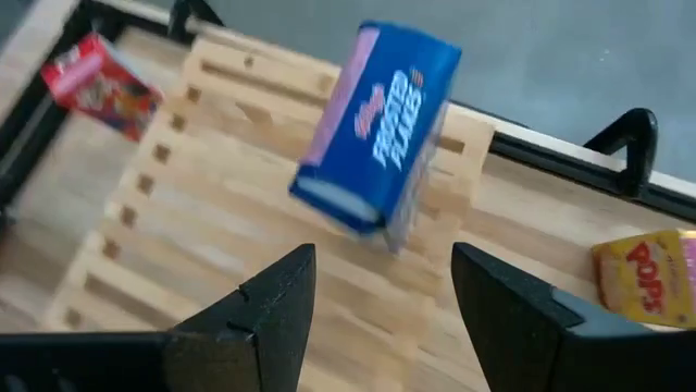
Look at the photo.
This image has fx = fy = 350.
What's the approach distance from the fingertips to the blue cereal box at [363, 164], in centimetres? 1.3 cm along the approach axis.
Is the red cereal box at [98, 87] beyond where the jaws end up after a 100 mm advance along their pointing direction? Yes.
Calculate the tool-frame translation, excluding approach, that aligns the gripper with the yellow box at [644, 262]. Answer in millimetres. The in-plane displacement from the gripper axis to the yellow box at [644, 262] amounts to 231 mm right and 98 mm down.
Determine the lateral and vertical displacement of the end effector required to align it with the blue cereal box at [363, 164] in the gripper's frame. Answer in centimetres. It's 0.8 cm left and 2.6 cm up in the gripper's frame.
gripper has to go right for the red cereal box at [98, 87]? No.
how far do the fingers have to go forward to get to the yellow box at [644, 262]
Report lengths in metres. 0.159 m forward.
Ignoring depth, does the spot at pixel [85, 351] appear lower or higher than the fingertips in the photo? In the photo, the spot at pixel [85, 351] appears lower than the fingertips.
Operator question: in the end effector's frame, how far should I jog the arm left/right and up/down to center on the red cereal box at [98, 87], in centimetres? To center the red cereal box at [98, 87] on the tool axis, the gripper moves 29.7 cm left and 3.4 cm up.
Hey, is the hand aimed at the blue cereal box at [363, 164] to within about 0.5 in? No.
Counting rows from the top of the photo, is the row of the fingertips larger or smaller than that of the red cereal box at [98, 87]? The row number is larger for the fingertips.
